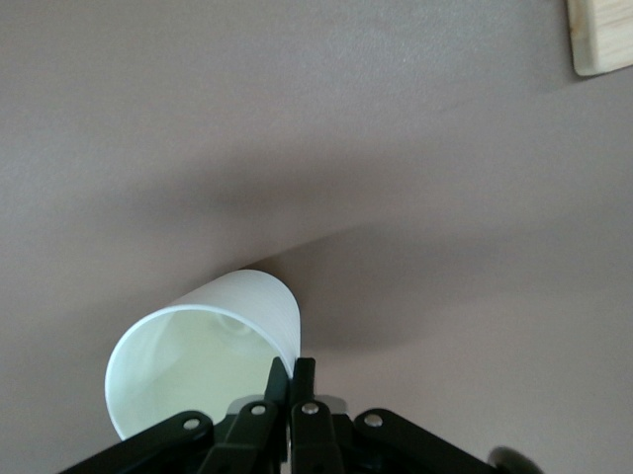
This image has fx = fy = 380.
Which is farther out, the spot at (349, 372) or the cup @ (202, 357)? The spot at (349, 372).
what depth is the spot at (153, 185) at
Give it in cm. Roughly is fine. 20 centimeters.
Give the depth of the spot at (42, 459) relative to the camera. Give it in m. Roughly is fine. 0.26 meters.
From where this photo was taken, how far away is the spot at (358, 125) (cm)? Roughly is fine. 19 centimeters.
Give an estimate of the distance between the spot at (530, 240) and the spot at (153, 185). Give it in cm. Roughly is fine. 20 centimeters.
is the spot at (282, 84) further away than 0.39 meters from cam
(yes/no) No.
